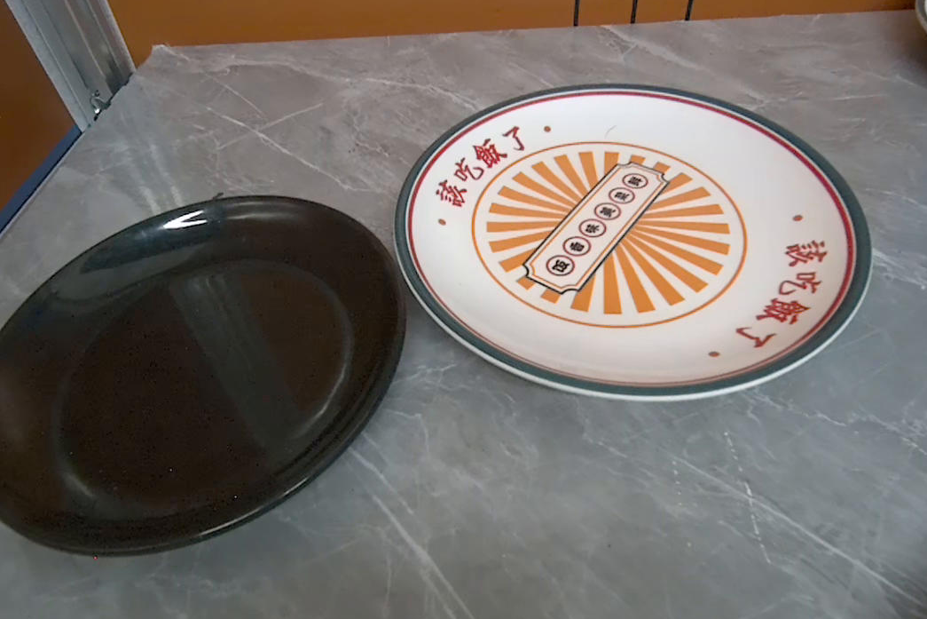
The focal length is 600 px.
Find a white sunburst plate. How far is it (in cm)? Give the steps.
Pixel: (633, 242)
Edge pixels: (395, 222), (869, 262)
Span in the image = √((869 - 395)² + (262 - 222)²) = 476 px
Real span ≈ 17.4 cm
Distance = focal length · real span / span in the image = 600 · 17.4 / 476 = 21.9 cm
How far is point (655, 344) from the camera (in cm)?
20.9
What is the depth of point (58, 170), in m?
0.32
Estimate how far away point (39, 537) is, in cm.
16.5
